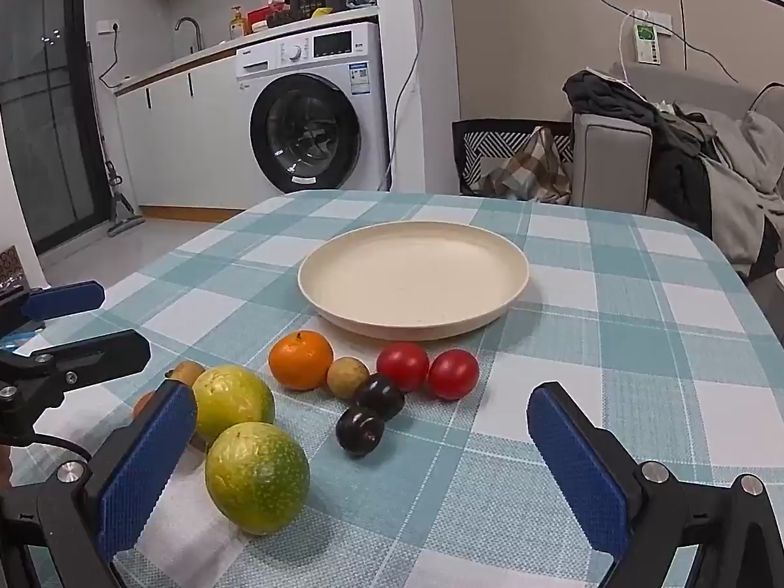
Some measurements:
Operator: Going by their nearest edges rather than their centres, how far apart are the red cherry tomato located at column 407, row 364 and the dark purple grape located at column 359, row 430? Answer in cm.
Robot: 3
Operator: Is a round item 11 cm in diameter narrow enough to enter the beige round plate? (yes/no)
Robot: yes
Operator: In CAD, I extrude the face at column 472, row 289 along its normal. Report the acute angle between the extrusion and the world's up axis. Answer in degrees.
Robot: 1
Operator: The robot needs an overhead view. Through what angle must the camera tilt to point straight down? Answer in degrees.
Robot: 60
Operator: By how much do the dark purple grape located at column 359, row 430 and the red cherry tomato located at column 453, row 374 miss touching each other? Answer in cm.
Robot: 4
